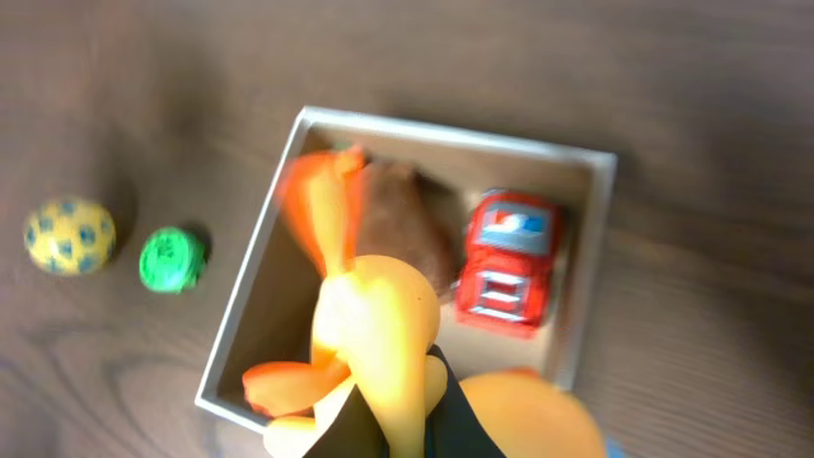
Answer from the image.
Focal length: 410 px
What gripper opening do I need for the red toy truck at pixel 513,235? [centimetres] ~5 centimetres
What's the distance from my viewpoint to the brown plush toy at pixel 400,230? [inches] ~10 inches
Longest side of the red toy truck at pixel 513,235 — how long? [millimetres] ~85 millimetres
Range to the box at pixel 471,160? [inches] ~10 inches
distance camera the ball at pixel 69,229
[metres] ~0.35 metres
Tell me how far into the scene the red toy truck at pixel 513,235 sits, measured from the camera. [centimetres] ~24 centimetres
